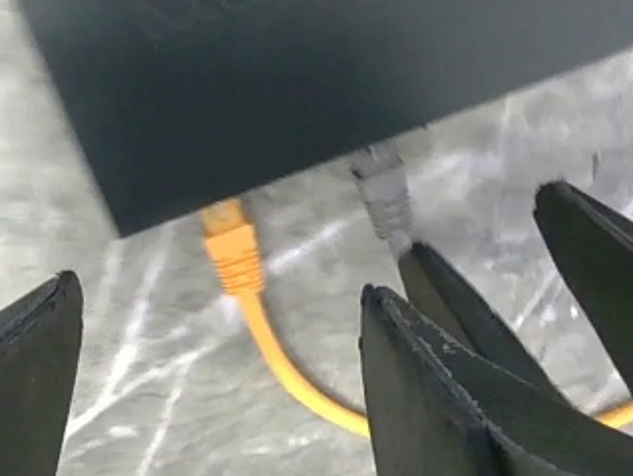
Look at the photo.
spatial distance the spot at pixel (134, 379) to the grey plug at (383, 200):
0.094 m
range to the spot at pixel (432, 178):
0.236 m
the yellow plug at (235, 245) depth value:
0.207 m
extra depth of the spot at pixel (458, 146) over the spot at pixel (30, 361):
0.120 m
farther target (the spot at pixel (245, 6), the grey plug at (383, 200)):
The grey plug at (383, 200)
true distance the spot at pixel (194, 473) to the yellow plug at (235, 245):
0.096 m
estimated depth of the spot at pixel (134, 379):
0.238 m
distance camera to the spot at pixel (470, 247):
0.252 m
